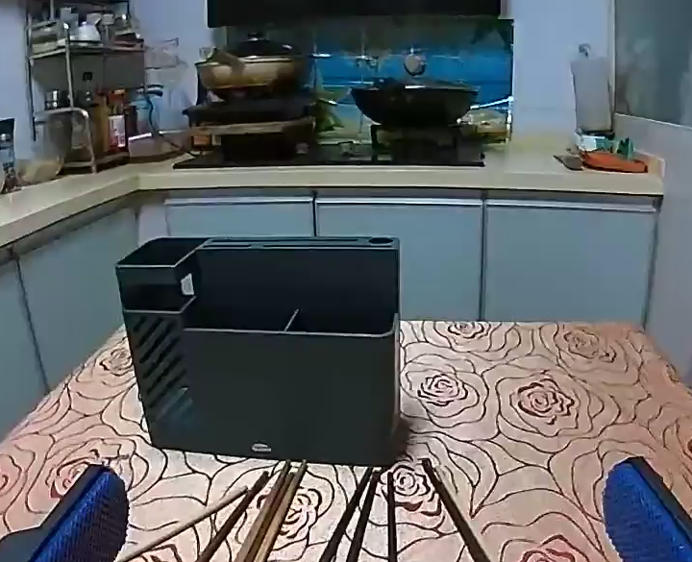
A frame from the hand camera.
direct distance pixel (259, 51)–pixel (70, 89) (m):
0.52
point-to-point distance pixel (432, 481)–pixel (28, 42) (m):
1.57
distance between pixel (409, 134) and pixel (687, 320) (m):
0.82
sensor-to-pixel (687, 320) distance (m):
0.98
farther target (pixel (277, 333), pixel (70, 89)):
pixel (70, 89)
